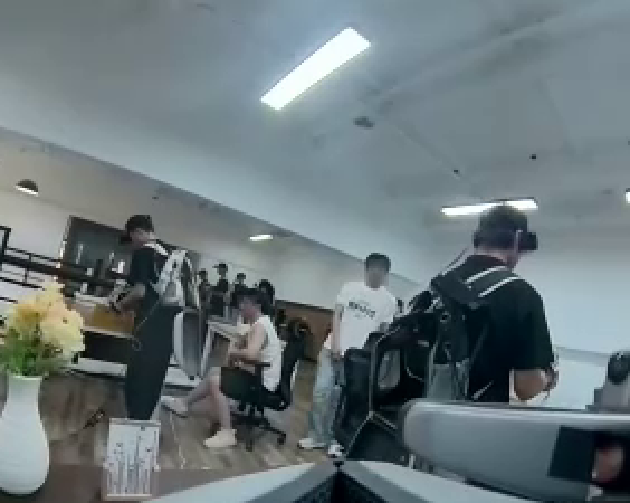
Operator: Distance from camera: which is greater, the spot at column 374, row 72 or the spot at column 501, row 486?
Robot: the spot at column 374, row 72
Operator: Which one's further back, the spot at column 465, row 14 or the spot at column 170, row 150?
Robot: the spot at column 170, row 150
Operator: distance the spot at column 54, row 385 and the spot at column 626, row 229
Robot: 6.25 metres
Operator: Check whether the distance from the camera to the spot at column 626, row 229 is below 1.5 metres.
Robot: nope
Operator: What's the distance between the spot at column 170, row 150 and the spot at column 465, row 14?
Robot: 2.91 metres
